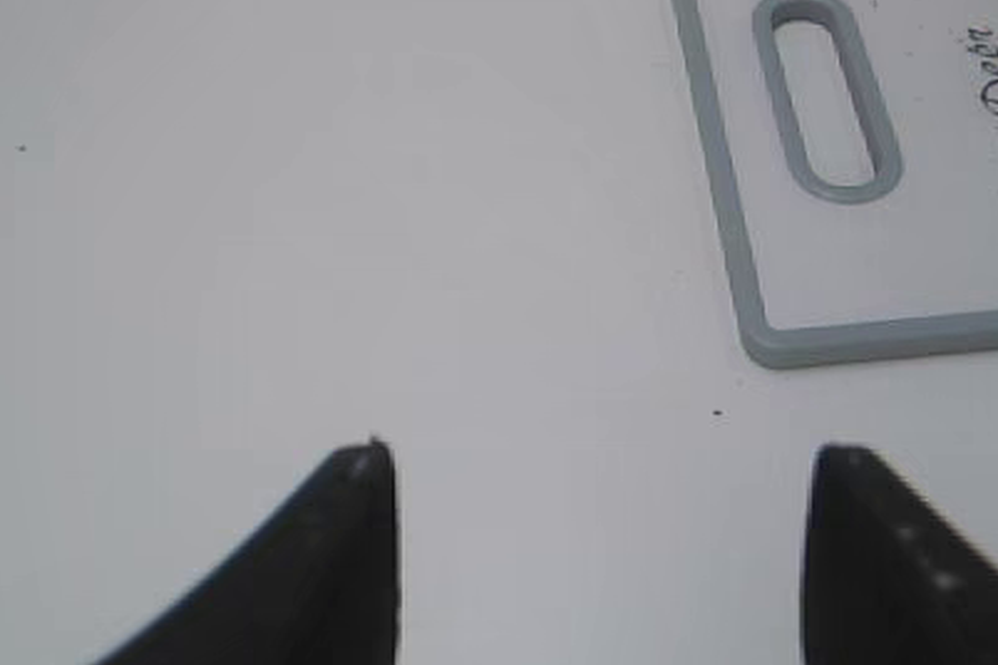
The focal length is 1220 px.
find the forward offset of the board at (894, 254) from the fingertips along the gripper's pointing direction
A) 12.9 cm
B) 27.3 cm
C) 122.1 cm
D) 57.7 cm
B) 27.3 cm
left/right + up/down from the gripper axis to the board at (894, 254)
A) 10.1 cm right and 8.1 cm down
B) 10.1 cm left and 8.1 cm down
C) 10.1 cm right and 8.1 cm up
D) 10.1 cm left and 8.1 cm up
A) 10.1 cm right and 8.1 cm down
